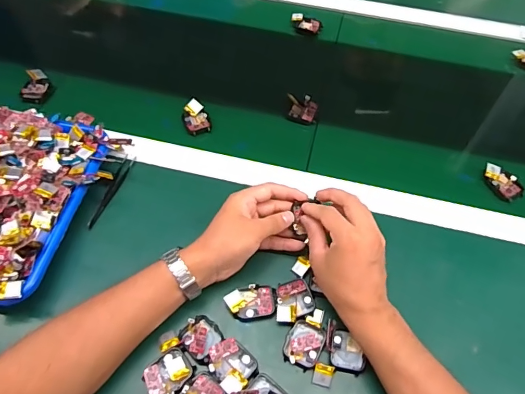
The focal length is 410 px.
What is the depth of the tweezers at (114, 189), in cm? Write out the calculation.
Edges: (129, 159), (89, 229)
Actual size parallel to the image plane ≈ 10.6 cm
Size in the image = √((129 - 89)² + (229 - 159)²) = 81 px
Depth = focal length × actual size / size in the image = 410 × 10.6 / 81 = 53.7 cm
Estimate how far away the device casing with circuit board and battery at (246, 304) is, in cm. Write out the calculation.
Edges: (223, 299), (275, 299)
Actual size parallel to the image plane ≈ 5.9 cm
Size in the image = 275 - 223 = 52 px
Depth = focal length × actual size / size in the image = 410 × 5.9 / 52 = 46.5 cm
